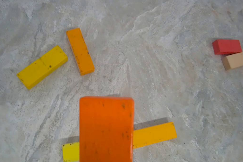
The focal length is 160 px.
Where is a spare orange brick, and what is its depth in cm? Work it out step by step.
Location: (80, 51)
Opposite edges: (73, 29), (88, 73)
Apparent span = sqrt((88 - 73)^2 + (73 - 29)^2) = 46 px
Real span ≈ 8.9 cm
Distance from the camera = focal length * real span / apparent span = 160 * 8.9 / 46 = 31.0 cm
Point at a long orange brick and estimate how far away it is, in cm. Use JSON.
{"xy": [106, 143], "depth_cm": 8.4}
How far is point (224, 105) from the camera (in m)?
0.350
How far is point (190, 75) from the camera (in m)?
0.352
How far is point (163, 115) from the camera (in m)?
0.321
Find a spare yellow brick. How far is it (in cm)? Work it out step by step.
Location: (42, 66)
Opposite edges: (22, 82), (63, 51)
Apparent span = sqrt((63 - 22)^2 + (82 - 51)^2) = 51 px
Real span ≈ 8.8 cm
Distance from the camera = focal length * real span / apparent span = 160 * 8.8 / 51 = 27.6 cm
